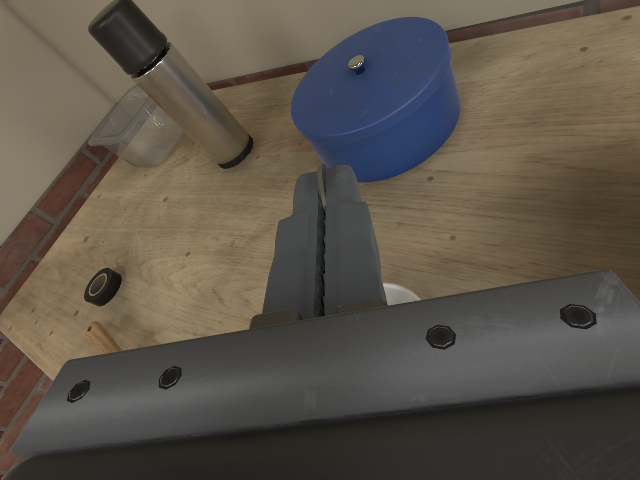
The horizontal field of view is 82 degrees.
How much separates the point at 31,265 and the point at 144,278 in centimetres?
72.1

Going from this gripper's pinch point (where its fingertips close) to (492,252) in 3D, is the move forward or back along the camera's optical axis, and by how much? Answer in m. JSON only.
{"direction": "forward", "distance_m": 0.189}

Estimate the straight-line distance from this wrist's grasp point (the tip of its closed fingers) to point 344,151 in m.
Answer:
0.284

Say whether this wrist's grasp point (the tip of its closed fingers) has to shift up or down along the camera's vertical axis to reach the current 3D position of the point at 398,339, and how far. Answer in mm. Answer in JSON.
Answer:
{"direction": "down", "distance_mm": 38}

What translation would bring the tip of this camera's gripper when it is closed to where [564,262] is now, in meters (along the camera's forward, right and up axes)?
(0.155, 0.200, -0.040)

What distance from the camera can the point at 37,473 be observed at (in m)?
0.062

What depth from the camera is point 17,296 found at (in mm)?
781

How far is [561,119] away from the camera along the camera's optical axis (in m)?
0.380

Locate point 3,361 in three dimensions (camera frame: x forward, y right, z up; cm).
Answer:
(103.4, -88.5, -34.0)

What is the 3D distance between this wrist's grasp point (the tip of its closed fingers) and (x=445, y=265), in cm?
24.0

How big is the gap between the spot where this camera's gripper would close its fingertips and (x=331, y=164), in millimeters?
324

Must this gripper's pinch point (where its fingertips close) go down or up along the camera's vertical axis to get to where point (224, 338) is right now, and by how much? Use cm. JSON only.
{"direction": "down", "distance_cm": 4.1}

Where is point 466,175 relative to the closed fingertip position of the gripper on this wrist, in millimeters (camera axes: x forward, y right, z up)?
(247, 155, 49)

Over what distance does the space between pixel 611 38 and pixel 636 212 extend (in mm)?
230

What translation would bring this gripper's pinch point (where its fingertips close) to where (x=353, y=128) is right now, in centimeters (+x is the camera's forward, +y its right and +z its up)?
(24.0, 3.2, 9.8)

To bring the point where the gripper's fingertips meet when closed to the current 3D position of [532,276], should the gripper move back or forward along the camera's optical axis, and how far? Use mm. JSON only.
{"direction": "forward", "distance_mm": 161}

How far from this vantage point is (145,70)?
0.497 meters

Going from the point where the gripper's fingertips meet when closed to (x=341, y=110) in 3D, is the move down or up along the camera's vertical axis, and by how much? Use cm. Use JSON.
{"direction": "up", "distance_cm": 12.6}

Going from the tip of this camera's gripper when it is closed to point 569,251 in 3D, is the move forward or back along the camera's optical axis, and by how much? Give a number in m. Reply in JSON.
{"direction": "forward", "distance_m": 0.158}

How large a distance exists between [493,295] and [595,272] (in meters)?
0.017
